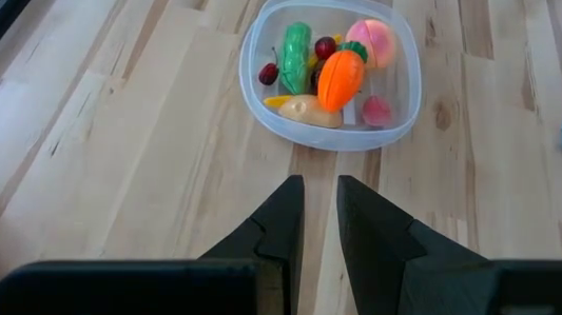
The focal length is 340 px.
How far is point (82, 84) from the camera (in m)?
0.332
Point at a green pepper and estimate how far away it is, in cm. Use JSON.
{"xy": [295, 57], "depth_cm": 33.5}
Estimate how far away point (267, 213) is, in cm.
7.7
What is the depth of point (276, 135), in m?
0.334
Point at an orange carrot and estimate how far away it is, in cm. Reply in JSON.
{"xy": [340, 80], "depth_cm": 30.5}
